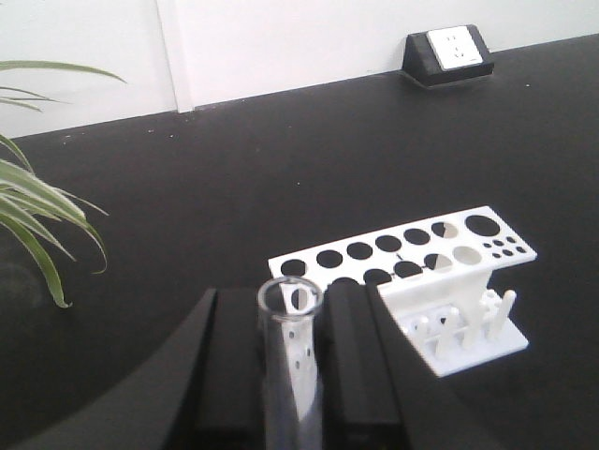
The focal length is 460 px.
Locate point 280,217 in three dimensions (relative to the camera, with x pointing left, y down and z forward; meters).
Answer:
(0.014, 0.016, 0.579)

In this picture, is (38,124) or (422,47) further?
(422,47)

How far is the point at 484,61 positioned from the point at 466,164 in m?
0.318

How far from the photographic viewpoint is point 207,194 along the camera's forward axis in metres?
0.618

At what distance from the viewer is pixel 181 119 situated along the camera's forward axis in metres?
0.781

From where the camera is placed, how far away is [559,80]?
866 millimetres

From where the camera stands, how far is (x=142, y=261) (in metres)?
0.524

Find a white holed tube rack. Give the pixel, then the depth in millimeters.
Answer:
(412,272), 389 millimeters

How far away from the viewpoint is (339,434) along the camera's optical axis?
0.242ft

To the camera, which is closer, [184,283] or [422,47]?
[184,283]

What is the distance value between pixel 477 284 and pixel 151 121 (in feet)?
1.926

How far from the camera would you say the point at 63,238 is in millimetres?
557

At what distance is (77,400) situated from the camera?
0.396 m

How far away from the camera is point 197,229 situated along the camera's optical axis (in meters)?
0.564

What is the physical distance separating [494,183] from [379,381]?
23.73 inches

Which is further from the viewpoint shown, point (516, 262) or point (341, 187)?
point (341, 187)

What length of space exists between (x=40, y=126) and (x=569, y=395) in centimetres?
78.5

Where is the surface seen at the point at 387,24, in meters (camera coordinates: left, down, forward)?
(-0.176, -0.333, 0.854)

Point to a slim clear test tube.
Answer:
(289, 360)
